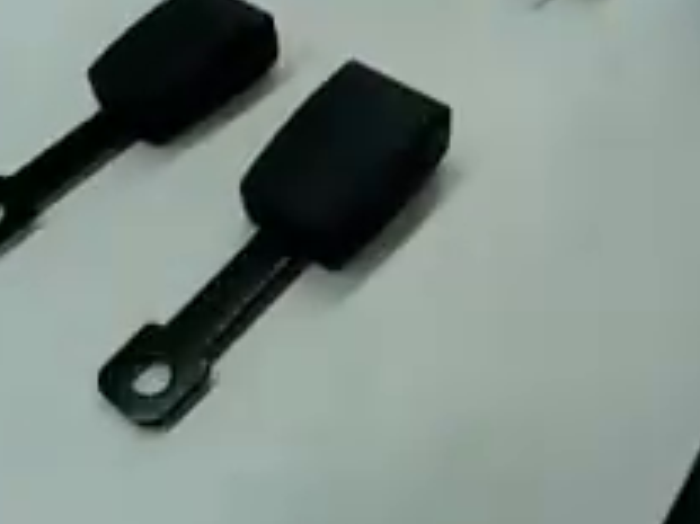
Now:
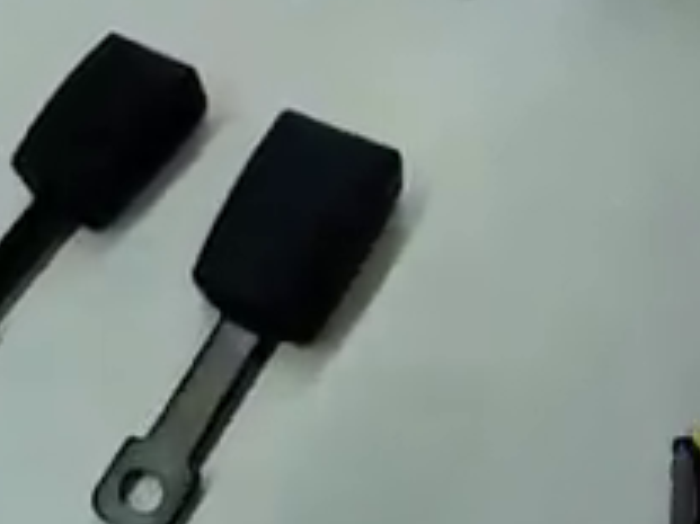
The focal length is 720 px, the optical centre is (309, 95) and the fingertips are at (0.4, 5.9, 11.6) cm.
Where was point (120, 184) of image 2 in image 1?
[185, 107]
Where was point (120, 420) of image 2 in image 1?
[141, 310]
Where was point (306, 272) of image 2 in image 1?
[346, 203]
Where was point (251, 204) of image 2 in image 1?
[305, 135]
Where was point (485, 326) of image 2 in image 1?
[508, 279]
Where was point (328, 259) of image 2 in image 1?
[369, 195]
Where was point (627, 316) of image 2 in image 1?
[646, 291]
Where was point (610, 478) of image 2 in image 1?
[615, 430]
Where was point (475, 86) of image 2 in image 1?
[530, 83]
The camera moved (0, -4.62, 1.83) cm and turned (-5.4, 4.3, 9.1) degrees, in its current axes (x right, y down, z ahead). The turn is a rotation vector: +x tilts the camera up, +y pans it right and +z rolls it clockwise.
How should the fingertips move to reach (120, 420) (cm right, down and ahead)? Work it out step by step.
In image 1: (141, 310)
Lens distortion: too large to triangulate
Depth by eye ~ 21.2 cm
Right of the camera ~ -6.2 cm
Down from the camera ~ 10.6 cm
Offset = (right, down, depth) - fingertips = (-6.2, 10.6, 21.2) - (0.4, 5.9, 11.6) = (-6.6, 4.7, 9.6) cm
Between the fingers? no
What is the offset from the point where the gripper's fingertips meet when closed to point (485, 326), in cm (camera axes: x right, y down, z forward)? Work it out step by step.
In image 1: (508, 279)
Lens distortion: significant, but it mostly cancels in the depth
Without the rotation = (508, 279) rotated by (5.4, -4.3, -9.1) degrees = (468, 178)
Parallax in y = 178 - 326 = -148 px
Pixels from centre = 178 - 95 = 83 px
Depth = (focal length * move down - pixels from centre * move ahead) / parallax = (720 * (-4.62) - 83 * 1.83) / (-148) = (-3326.4 - 151.89) / (-148) = -3478.29 / (-148) = 23.5 cm
Right of the camera ~ 6.1 cm
Down from the camera ~ 8.0 cm
Offset = (right, down, depth) - fingertips = (6.1, 8.0, 23.5) - (0.4, 5.9, 11.6) = (5.7, 2.1, 11.9) cm
Between the fingers? no
